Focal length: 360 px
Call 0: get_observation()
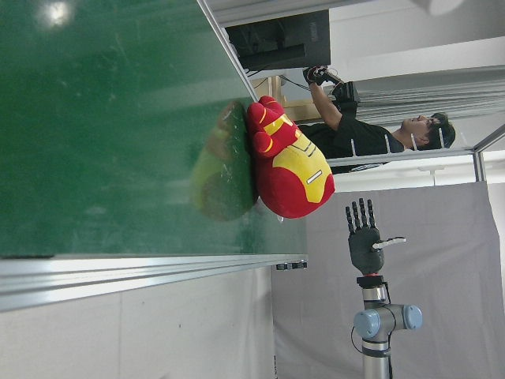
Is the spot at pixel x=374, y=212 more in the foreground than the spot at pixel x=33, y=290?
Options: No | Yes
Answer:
No
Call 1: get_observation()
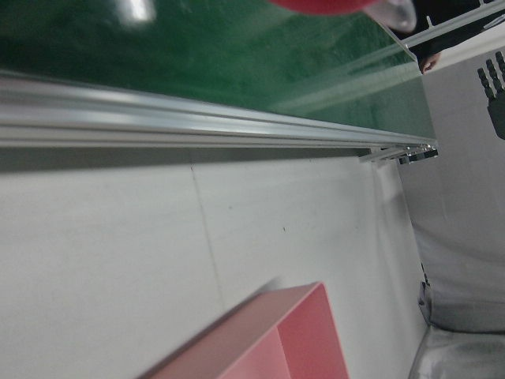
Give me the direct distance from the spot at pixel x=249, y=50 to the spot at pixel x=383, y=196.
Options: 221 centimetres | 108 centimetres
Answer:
108 centimetres
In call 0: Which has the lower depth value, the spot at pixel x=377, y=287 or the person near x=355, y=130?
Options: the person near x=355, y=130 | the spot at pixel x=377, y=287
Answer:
the spot at pixel x=377, y=287
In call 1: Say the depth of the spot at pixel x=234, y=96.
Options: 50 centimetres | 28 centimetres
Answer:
28 centimetres
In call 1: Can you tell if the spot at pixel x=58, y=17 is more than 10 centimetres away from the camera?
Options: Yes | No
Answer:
Yes
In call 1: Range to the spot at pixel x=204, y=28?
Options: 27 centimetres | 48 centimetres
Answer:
27 centimetres
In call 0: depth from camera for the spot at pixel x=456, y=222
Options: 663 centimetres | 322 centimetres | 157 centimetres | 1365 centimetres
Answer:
157 centimetres
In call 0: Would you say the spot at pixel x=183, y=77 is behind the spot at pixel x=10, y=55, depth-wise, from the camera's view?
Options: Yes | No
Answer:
Yes
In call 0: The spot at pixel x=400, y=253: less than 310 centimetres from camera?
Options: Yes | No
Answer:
Yes
